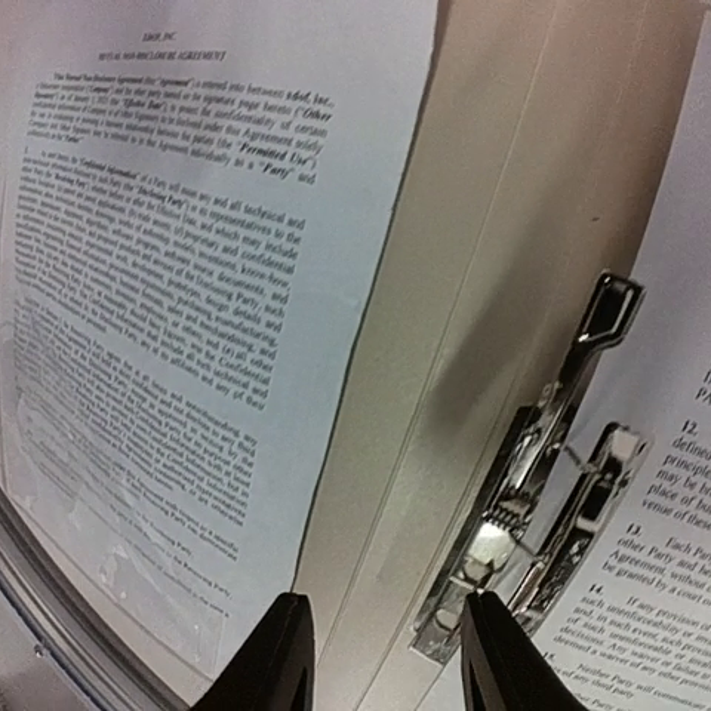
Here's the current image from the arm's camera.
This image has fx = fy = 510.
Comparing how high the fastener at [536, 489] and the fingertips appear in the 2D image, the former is higher.
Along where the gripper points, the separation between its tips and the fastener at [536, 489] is 3.3 cm.
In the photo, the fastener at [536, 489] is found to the right of the gripper.
